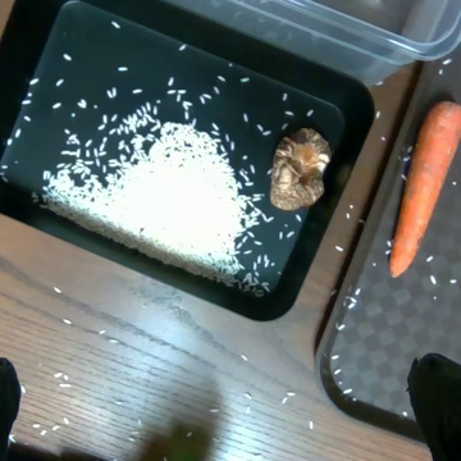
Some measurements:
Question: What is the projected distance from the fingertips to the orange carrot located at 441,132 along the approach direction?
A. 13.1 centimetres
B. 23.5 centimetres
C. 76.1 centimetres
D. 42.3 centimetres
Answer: B

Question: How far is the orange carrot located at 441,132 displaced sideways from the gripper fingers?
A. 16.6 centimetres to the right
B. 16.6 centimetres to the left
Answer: A

